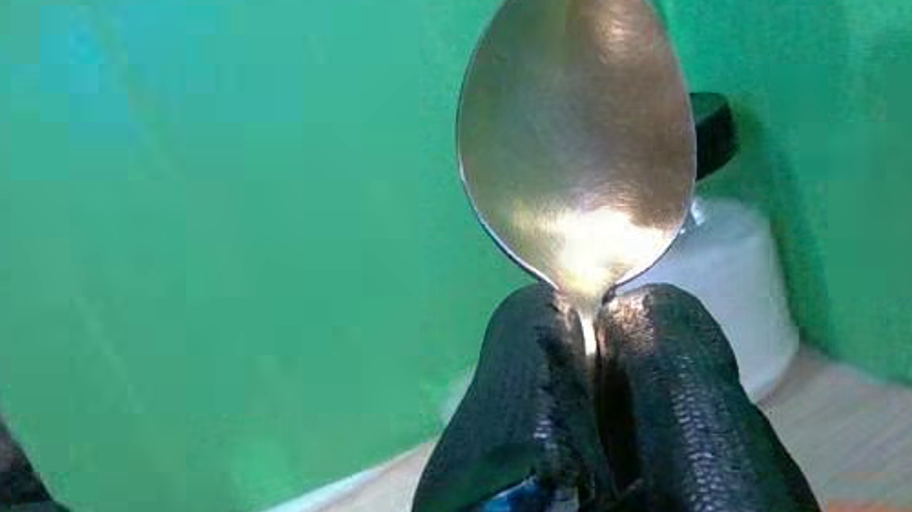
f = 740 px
the spoon at (577, 186) aperture needed	4.2 centimeters.
